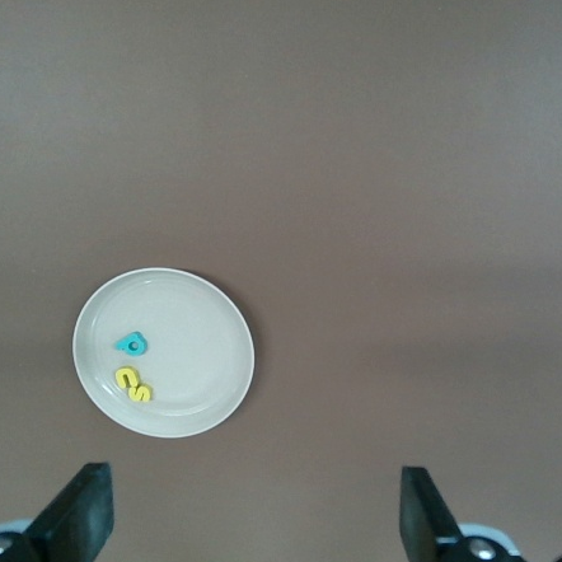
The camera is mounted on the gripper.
Could you estimate how far the plate is from the camera?
about 0.548 meters

Tell me if the plate would slide into a 0.42 meters opening without touching the sides. Yes or no?
yes

